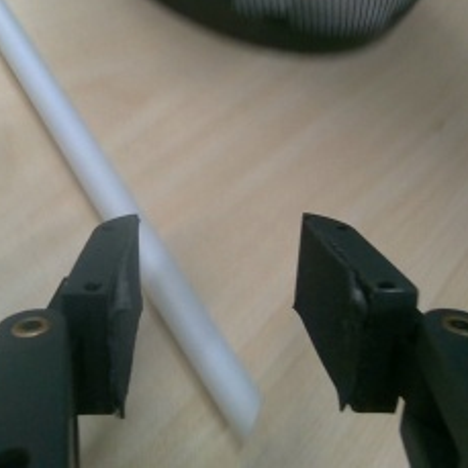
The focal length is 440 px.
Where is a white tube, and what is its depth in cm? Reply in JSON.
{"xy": [211, 358], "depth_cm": 13.1}
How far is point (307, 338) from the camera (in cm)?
14.4
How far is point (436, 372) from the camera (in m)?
0.062
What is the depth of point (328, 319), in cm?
8.6
